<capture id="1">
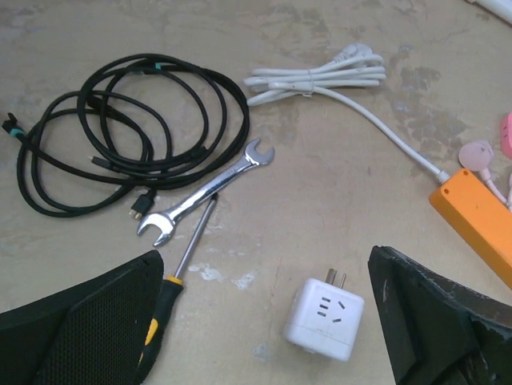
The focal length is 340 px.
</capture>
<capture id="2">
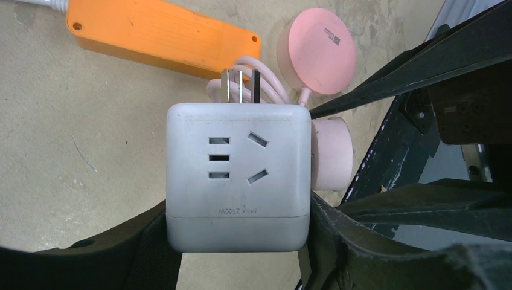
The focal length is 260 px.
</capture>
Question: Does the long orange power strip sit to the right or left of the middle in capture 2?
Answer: Left.

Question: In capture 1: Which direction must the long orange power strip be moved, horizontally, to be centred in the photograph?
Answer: Left.

